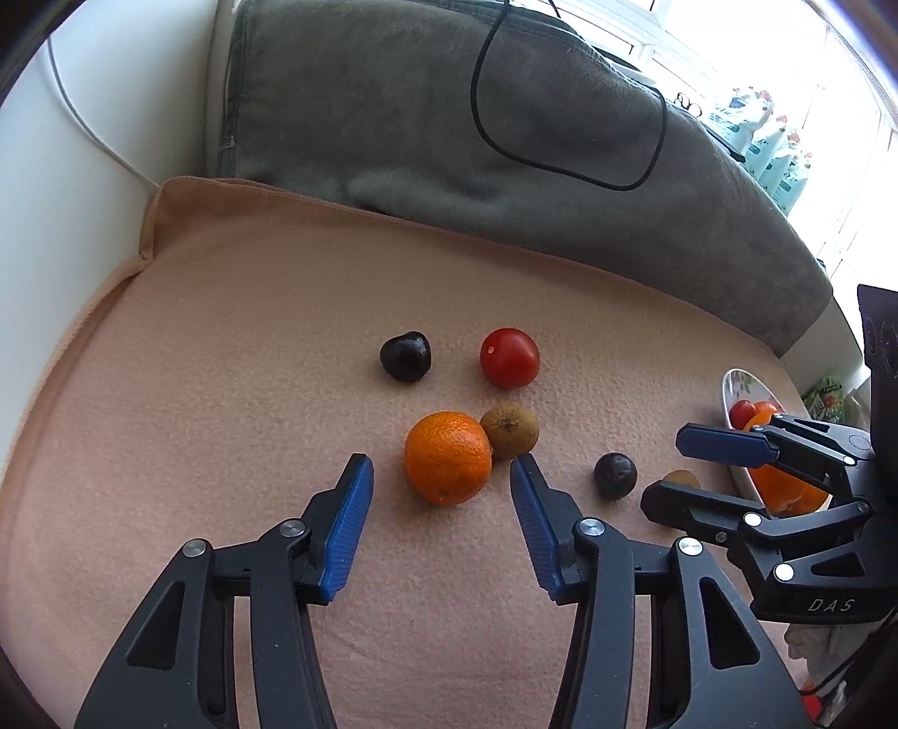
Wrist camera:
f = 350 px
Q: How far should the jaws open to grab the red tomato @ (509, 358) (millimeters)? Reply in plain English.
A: 33 millimeters, roughly.
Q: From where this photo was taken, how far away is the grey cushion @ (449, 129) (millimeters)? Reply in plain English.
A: 201 millimeters from the camera.
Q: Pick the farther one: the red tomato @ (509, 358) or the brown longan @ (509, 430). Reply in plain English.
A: I'd go with the red tomato.
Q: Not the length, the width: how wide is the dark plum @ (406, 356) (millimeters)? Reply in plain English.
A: That'd be about 25 millimeters.
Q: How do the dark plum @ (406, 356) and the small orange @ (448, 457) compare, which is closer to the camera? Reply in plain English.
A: That's the small orange.
